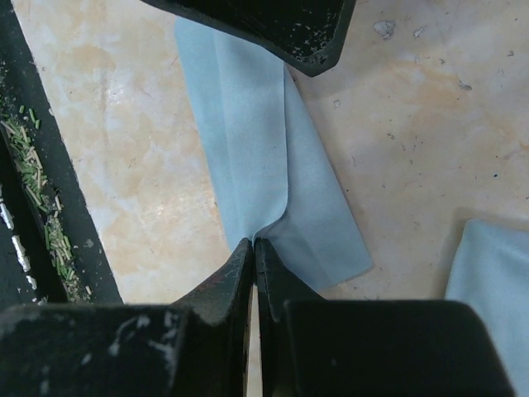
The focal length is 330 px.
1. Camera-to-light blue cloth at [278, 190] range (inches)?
5.8
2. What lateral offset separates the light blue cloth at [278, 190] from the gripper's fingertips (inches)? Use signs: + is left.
-0.4
